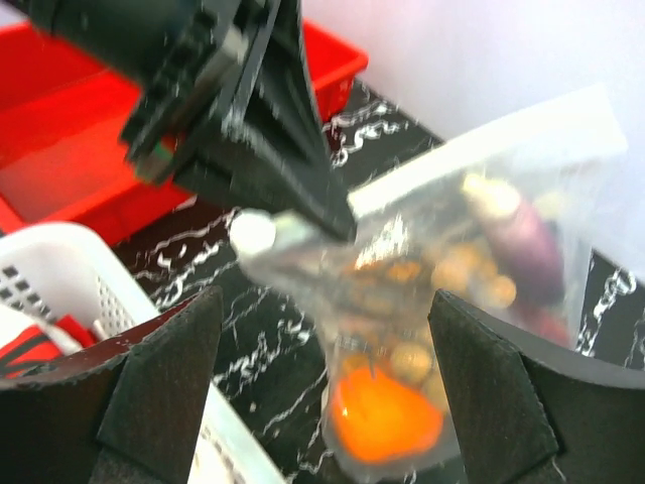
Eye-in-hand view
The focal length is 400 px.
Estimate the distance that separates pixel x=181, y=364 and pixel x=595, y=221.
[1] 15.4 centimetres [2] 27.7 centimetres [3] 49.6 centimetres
[3]
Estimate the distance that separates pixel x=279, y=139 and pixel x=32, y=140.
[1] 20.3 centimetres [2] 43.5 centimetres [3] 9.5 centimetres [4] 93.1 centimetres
[2]
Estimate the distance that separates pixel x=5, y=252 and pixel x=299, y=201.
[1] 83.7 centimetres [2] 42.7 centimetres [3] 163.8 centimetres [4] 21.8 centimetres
[4]
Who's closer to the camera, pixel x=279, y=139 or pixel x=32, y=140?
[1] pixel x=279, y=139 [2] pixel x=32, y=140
[1]
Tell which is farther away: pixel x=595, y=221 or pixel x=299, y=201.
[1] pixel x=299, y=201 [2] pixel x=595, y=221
[2]
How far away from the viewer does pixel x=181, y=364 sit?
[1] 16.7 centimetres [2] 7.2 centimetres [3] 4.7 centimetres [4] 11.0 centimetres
[4]
